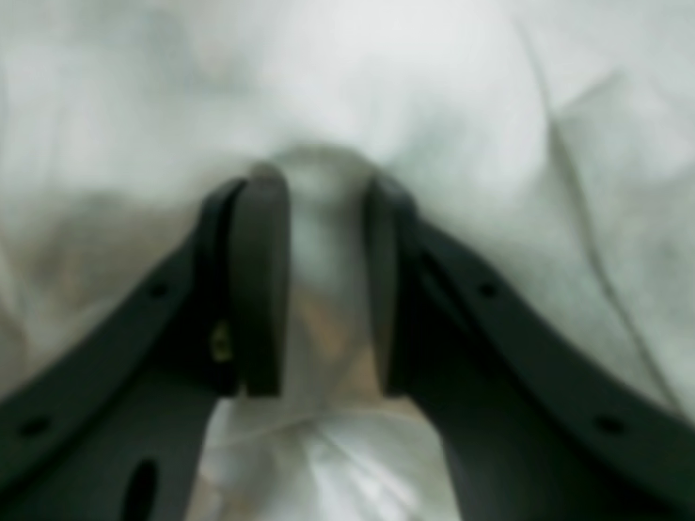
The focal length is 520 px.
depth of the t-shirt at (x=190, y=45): 11.5cm
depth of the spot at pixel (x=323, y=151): 11.5cm
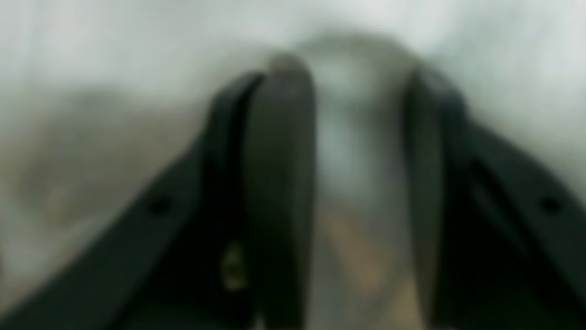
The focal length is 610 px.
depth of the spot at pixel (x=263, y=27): 11.9cm
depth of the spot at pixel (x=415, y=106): 10.7cm
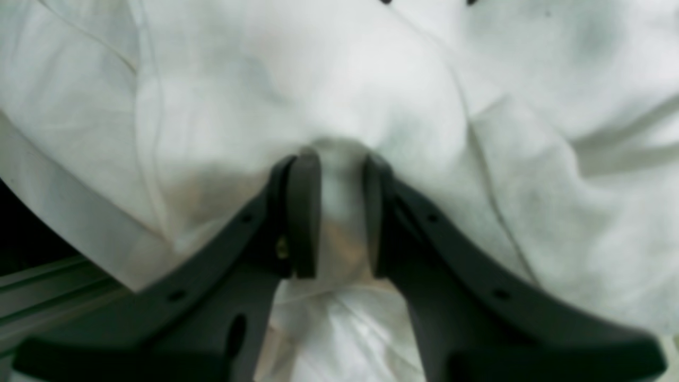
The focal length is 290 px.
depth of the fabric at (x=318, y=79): 11.6cm
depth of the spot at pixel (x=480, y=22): 11.4cm
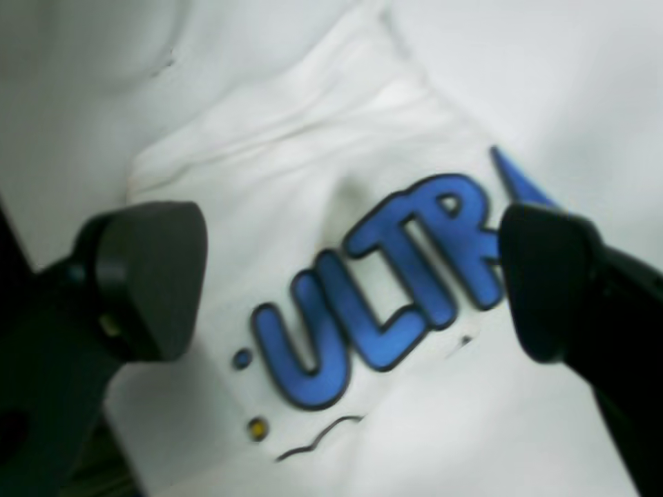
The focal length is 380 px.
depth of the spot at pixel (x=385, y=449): 23.7cm
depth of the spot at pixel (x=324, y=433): 24.2cm
